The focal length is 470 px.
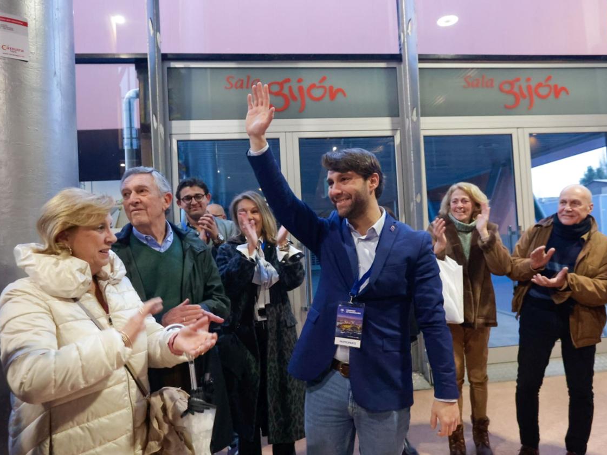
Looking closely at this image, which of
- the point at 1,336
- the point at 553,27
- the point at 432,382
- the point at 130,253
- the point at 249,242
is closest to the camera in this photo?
the point at 1,336

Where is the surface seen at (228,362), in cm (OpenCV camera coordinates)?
(-43, 78, 270)

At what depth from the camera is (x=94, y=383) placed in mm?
1321

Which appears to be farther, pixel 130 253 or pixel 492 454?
pixel 492 454

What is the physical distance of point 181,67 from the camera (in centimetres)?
455

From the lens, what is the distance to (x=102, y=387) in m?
1.43

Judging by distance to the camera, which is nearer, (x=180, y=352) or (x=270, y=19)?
(x=180, y=352)

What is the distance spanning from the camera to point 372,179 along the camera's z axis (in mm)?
1843

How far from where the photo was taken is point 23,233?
1.84 meters

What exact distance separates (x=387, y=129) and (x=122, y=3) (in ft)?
9.32

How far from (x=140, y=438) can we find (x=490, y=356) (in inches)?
165

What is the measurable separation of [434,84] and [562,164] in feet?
5.81

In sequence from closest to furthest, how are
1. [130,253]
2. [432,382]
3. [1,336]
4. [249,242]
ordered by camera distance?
[1,336] → [130,253] → [249,242] → [432,382]

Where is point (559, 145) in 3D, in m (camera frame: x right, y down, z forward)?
(2.86, -0.91, 5.19)

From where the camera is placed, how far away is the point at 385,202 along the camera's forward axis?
4.87 metres

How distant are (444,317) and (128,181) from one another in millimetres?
1520

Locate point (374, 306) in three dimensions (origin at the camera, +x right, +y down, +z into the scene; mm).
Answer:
(263, 294, 1736)

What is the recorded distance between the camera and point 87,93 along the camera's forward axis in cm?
444

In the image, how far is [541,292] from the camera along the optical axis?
2.86 metres

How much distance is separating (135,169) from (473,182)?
12.6ft

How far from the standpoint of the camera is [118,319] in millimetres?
1543

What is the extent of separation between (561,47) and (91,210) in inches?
212

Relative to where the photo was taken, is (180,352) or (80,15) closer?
(180,352)
